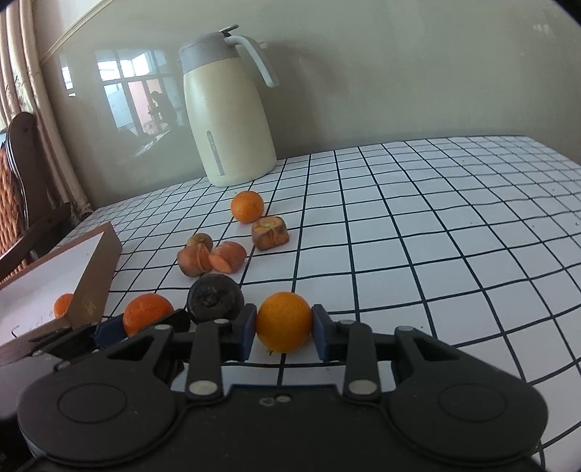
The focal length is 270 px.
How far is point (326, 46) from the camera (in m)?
0.407
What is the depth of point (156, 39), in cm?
41.4
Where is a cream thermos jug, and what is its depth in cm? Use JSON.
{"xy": [228, 123], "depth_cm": 39.0}
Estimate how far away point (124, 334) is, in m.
0.171
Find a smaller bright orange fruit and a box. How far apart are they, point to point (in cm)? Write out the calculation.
Smaller bright orange fruit: pixel (247, 207), depth ≈ 30.4 cm
Box: pixel (71, 264), depth ≈ 33.2 cm
Difference across the image ≈ 30.5 cm
Depth difference = 33.2 - 30.4 = 2.8 cm
Distance = √(difference across the image² + depth difference²) = √(30.5² + 2.8²) = 30.6 cm
